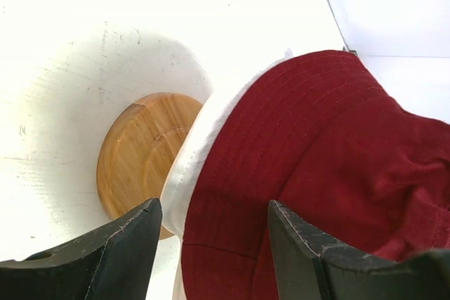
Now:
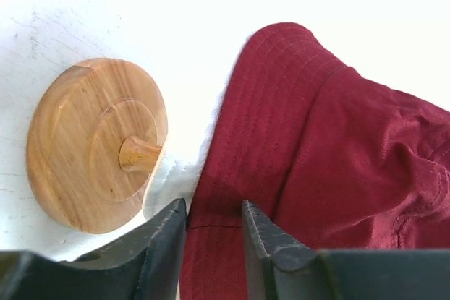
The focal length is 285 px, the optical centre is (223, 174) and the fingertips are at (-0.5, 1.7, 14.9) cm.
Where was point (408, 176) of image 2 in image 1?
[400, 219]
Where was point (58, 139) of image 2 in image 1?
[117, 165]
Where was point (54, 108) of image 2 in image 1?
[114, 142]
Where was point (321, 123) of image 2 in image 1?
[315, 161]
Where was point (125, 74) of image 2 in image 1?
[175, 106]
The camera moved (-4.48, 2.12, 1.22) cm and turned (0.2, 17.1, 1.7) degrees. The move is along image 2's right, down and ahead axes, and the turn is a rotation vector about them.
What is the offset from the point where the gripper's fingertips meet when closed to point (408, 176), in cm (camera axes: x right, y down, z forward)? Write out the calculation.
Match in image 1: (400, 219)
Lens distortion: small
Corrected for the turn = (400, 219) rotated by (-0.2, -17.1, -1.7) degrees = (299, 211)
Parallax in x = 299 - 408 = -109 px
Pixels from centre = 299 - 223 = 76 px
Depth = (focal length · move right - pixels from centre · move ahead) / parallax = (285 · (-4.48) - 76 · 1.22) / (-109) = (-1276.8 - 92.72) / (-109) = -1369.52 / (-109) = 12.6 cm
Right of the camera = (x - centre x) · depth / focal length = (408 - 223) · 12.6 / 285 = 8.2 cm
Down from the camera = (y - centre y) · depth / focal length = (176 - 174) · 12.6 / 285 = 0.1 cm
Offset = (right, down, depth) - fingertips = (8.2, 0.1, 12.6) - (-0.5, 1.7, 14.9) = (8.7, -1.6, -2.3) cm
Would the fingertips close on that exact spot? no
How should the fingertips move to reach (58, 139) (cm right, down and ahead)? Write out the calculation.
Match in image 1: (117, 165)
Lens distortion: small
Corrected for the turn = (117, 165) rotated by (-0.2, -17.1, -1.7) degrees = (4, 170)
Parallax in x = 4 - 58 = -54 px
Pixels from centre = 4 - 223 = -219 px
Depth = (focal length · move right - pixels from centre · move ahead) / parallax = (285 · (-4.48) - (-219) · 1.22) / (-54) = (-1276.8 - (-267.18)) / (-54) = -1009.62 / (-54) = 18.7 cm
Right of the camera = (x - centre x) · depth / focal length = (58 - 223) · 18.7 / 285 = -10.8 cm
Down from the camera = (y - centre y) · depth / focal length = (139 - 174) · 18.7 / 285 = -2.3 cm
Offset = (right, down, depth) - fingertips = (-10.8, -2.3, 18.7) - (-0.5, 1.7, 14.9) = (-10.3, -4.0, 3.8) cm
Would the fingertips close on that exact spot? no
